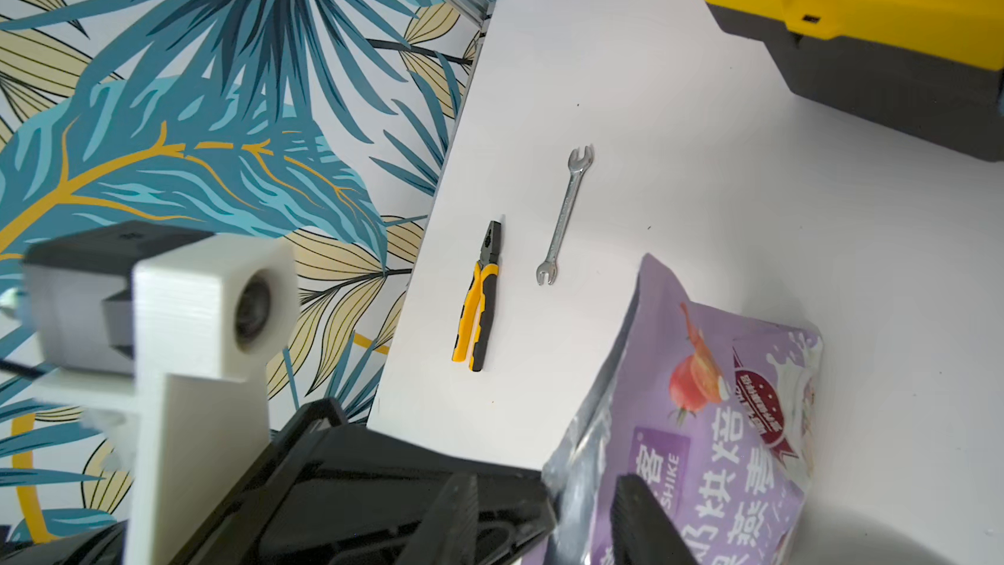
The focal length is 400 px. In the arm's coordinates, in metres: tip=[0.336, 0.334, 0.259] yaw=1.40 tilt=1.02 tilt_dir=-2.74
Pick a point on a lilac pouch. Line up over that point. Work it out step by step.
Lilac pouch: at (692, 416)
Going straight down, the gripper lands at: (663, 470)
Offset right in the image ≈ 0.009 m
Offset up in the image ≈ 0.017 m
Image right, in the arm's axes = (cos(yaw), sin(yaw)) = (cos(1.40), sin(1.40)) = (0.170, 0.985)
Image up, in the arm's axes = (-sin(yaw), cos(yaw)) = (-0.985, 0.170)
Move = offset right × image right + offset up × image up = 0.009 × (0.170, 0.985) + 0.017 × (-0.985, 0.170) = (-0.015, 0.012) m
Target = tip + move = (0.336, 0.334) + (-0.015, 0.012) = (0.321, 0.346) m
Distance to move = √((-0.015)² + 0.012²) = 0.019 m
Lined up before the move (within 0.02 m)? 0.019 < 0.02, so yes
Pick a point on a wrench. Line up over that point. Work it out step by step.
Wrench: at (578, 162)
Going straight down, the gripper lands at: (663, 470)
Offset right in the image ≈ -0.157 m
Offset up in the image ≈ 0.263 m
Image right, in the arm's axes = (cos(yaw), sin(yaw)) = (cos(1.40), sin(1.40)) = (0.170, 0.985)
Image up, in the arm's axes = (-sin(yaw), cos(yaw)) = (-0.985, 0.170)
Move = offset right × image right + offset up × image up = -0.157 × (0.170, 0.985) + 0.263 × (-0.985, 0.170) = (-0.286, -0.110) m
Target = tip + move = (0.336, 0.334) + (-0.286, -0.110) = (0.050, 0.224) m
Distance to move = √((-0.286)² + (-0.110)²) = 0.306 m
Lined up before the move (within 0.02 m)? 0.306 ≥ 0.02, so no
